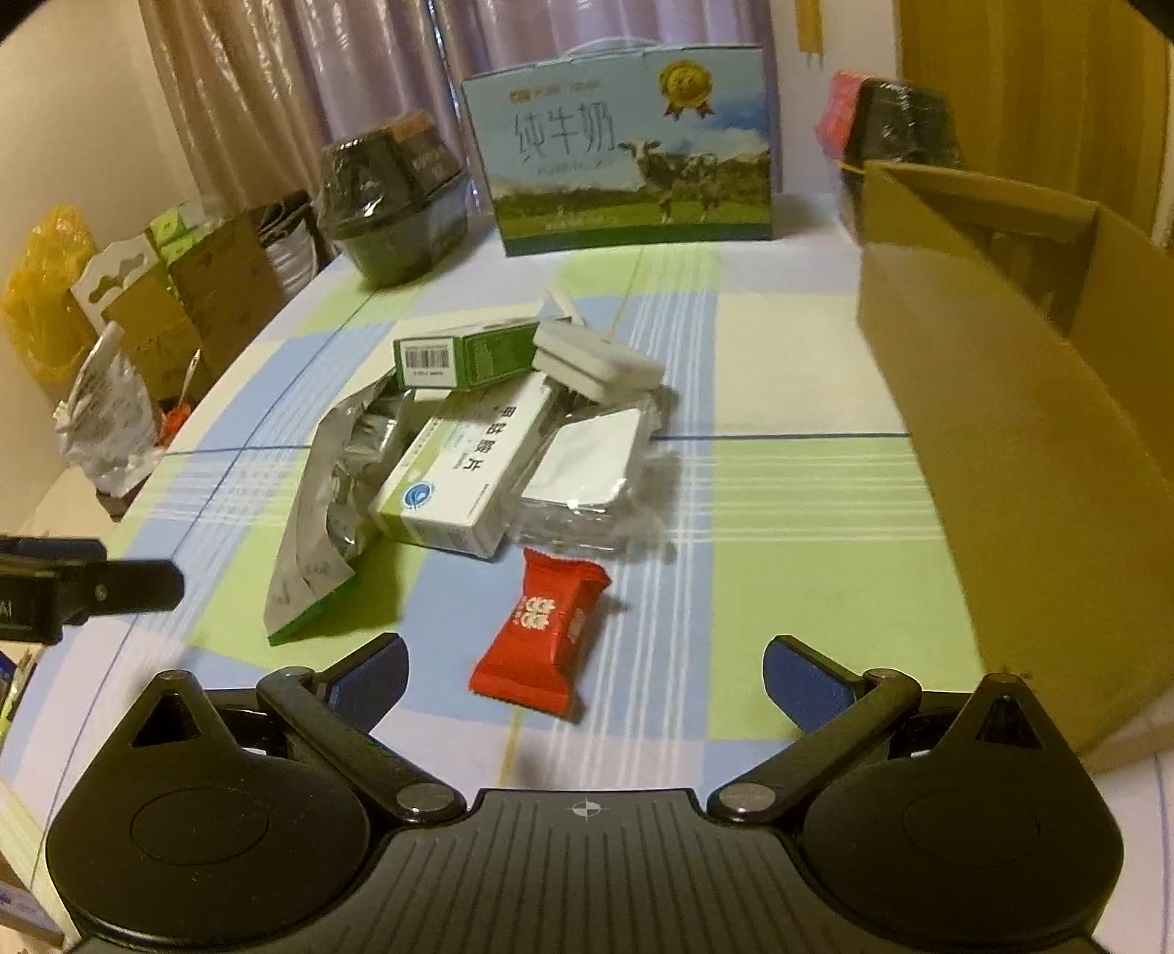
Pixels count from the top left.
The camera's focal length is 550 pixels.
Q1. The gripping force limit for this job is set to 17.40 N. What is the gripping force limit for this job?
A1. The gripping force limit is 17.40 N.

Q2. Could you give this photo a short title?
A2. Gripper facing a cluttered checked tablecloth

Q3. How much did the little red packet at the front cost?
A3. I can't tell its price from the photo.

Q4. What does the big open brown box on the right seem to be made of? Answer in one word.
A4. Cardboard

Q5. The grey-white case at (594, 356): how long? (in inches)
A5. around 2.7 in

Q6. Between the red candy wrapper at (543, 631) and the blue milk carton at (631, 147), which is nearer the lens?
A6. the red candy wrapper

